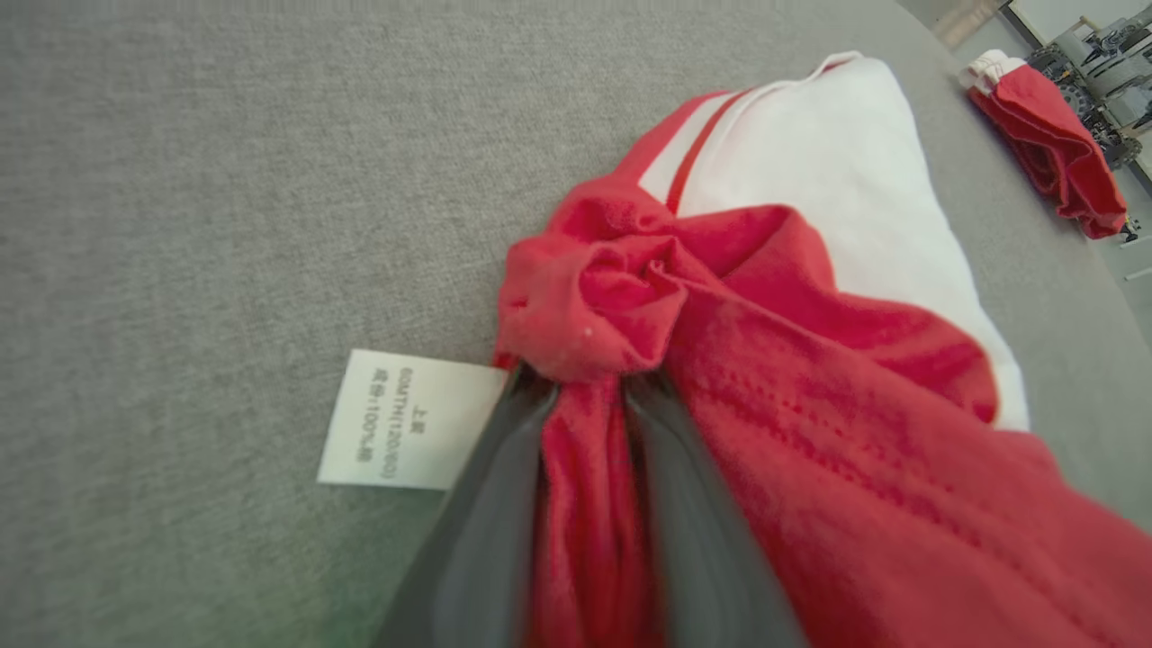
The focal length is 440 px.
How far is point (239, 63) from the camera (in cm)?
10.6
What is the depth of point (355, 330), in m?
0.092
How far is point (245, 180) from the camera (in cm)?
9.6
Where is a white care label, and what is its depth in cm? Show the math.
Location: (406, 419)
Opposite edges: (403, 487), (421, 357)
Size in pixels = sqrt((421 - 403)^2 + (487 - 357)^2) = 131 px
Actual size ≈ 2.6 cm
Depth = focal length * actual size / size in pixels = 440 * 2.6 / 131 = 8.7 cm
